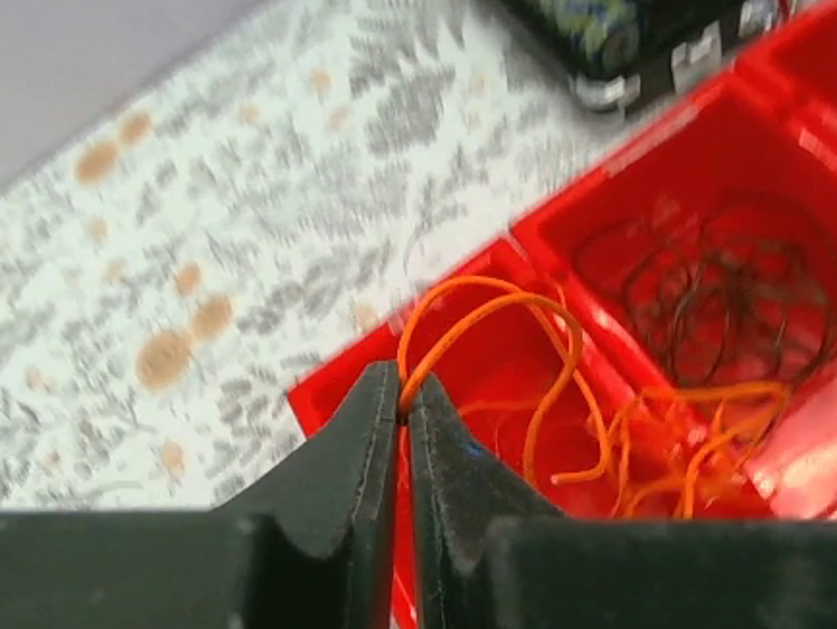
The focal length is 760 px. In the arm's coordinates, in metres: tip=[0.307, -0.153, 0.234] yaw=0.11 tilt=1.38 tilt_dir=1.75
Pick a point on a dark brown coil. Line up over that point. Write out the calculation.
Dark brown coil: at (737, 290)
Where the gripper would land: (580, 556)
Error right in the image ≈ 0.085 m
Error up in the image ≈ 0.113 m
Image right, in the arm's axes = (cos(yaw), sin(yaw)) = (cos(0.11), sin(0.11)) = (0.994, 0.110)
Image up, in the arm's axes = (-sin(yaw), cos(yaw)) = (-0.110, 0.994)
Move = error right × image right + error up × image up = 0.085 × (0.994, 0.110) + 0.113 × (-0.110, 0.994) = (0.072, 0.122) m
Goal = tip + move = (0.307, -0.153) + (0.072, 0.122) = (0.379, -0.031) m
Length of the move = √(0.072² + 0.122²) = 0.142 m
Lined up before moving (within 0.02 m)? 0.142 ≥ 0.02, so no
